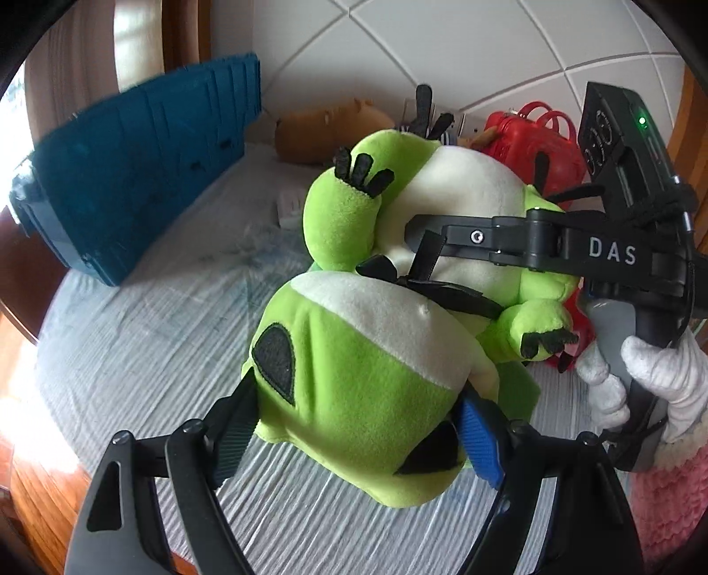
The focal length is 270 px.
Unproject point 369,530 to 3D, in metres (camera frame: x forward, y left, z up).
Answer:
(0.196, -0.016, -0.229)

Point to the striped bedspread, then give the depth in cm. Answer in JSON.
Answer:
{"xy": [155, 354], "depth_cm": 29.2}

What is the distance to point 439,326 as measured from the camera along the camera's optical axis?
0.106 meters

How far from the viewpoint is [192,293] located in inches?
14.10

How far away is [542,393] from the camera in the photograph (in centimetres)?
29.2

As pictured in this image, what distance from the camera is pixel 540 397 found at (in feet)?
0.948

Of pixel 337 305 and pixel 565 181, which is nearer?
pixel 337 305

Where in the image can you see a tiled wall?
(443, 44)

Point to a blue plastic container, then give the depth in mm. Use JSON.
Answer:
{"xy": [142, 177], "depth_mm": 302}

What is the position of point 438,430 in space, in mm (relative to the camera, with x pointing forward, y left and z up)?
(98, -35, -53)

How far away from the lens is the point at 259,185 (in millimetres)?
553

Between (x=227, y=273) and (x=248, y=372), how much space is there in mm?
327

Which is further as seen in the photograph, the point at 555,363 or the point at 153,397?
the point at 555,363

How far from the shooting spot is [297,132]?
1.761 ft

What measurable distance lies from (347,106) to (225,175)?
34.5cm

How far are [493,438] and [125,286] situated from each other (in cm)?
53.7

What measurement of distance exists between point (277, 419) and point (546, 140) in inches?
26.51

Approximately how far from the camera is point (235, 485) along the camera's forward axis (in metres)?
0.213

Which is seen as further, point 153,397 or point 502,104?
point 502,104

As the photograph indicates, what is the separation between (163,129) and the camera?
0.301m

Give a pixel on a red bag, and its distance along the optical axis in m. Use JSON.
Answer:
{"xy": [531, 142], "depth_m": 0.407}
